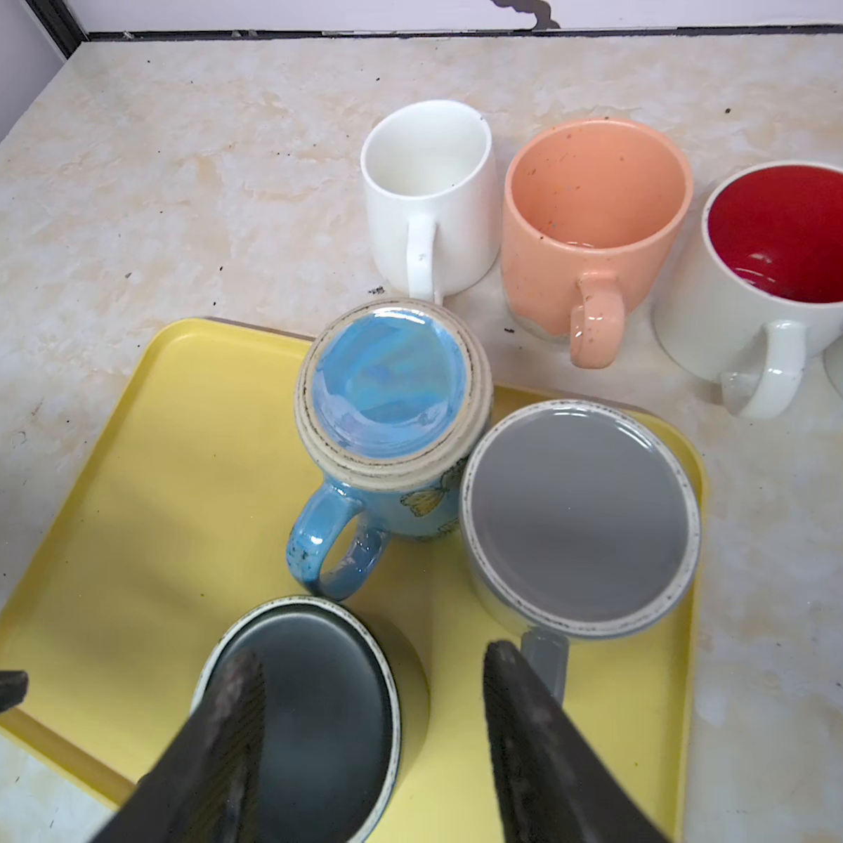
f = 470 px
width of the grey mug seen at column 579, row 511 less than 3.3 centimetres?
No
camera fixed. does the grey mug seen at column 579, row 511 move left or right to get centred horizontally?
left
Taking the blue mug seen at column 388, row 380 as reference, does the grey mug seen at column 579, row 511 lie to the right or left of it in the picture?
right
